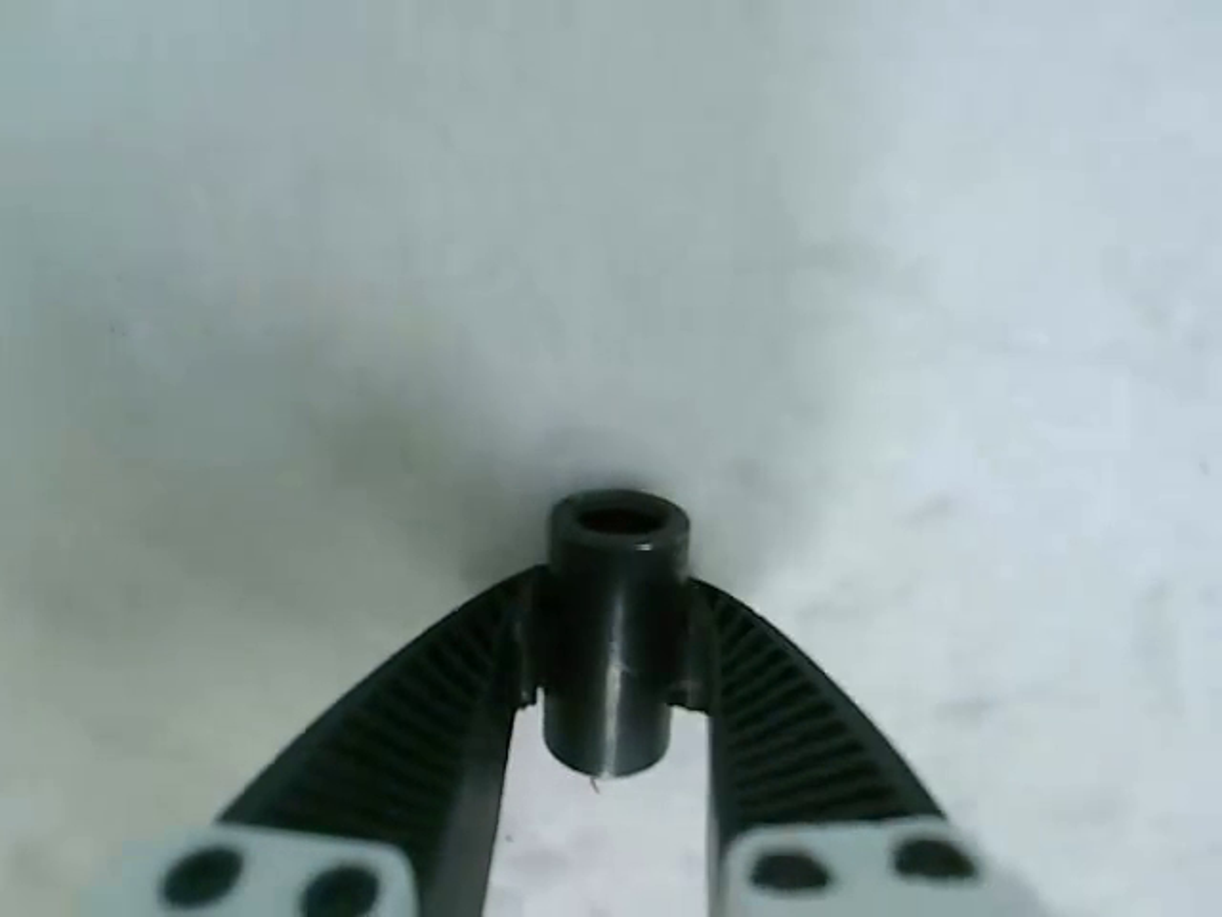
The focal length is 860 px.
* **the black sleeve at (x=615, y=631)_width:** 2.7cm
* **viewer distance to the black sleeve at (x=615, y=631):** 11.8cm
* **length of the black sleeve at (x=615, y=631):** 4.2cm
